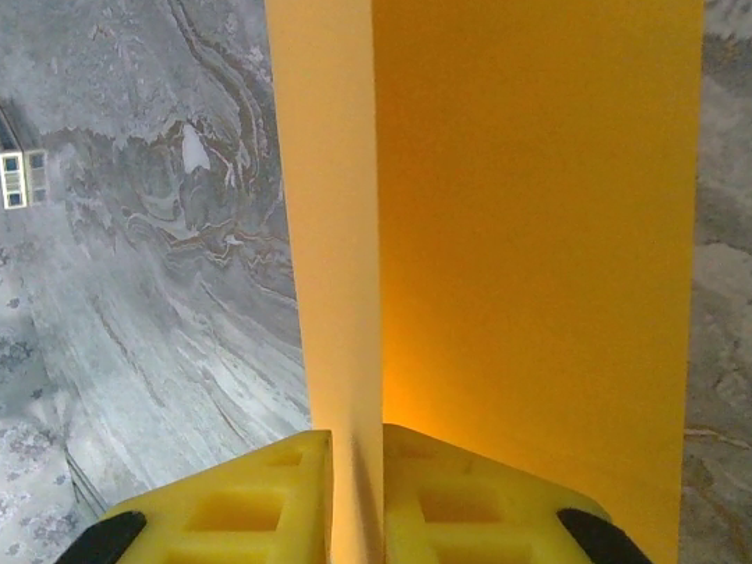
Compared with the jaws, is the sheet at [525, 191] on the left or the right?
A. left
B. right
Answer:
B
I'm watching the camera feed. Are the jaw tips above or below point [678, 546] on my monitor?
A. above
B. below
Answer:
A
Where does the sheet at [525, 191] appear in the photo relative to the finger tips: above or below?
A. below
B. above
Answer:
B
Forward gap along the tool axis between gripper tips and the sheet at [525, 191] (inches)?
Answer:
0.8 inches.
